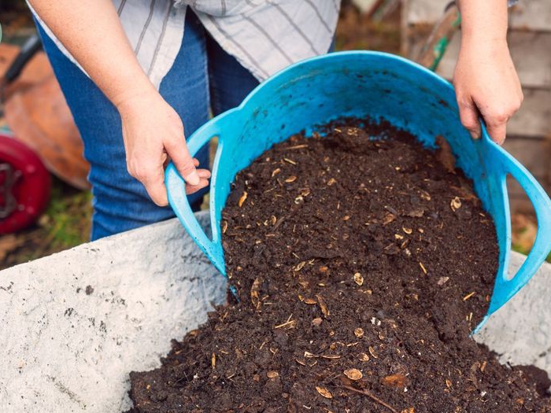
Question: How far does the camera sit from the denim jeans at pixel 105,131, in m?
Answer: About 1.75 metres.

Question: Estimate depth: the surface at 122,193. [m]
Answer: 1.80 metres or so.

Question: Could you estimate how far the surface at 365,103 is from the camera, in m?
Answer: Roughly 1.80 metres from the viewpoint.

Question: what depth is the surface at 129,332 at
[m]
Answer: Looks like 1.68 metres.

Question: Tell me the distance from the viewpoint to the surface at 405,370. [m]
Answer: 1.52 metres, roughly.

Question: What's the as-the-crow-flies distance from the denim jeans at pixel 105,131 to the surface at 129,332, in m?
Answer: About 0.31 metres apart.

Question: I need the actual distance from the surface at 405,370 to the surface at 122,193, not the on-screen one. [m]
Answer: Roughly 0.57 metres.

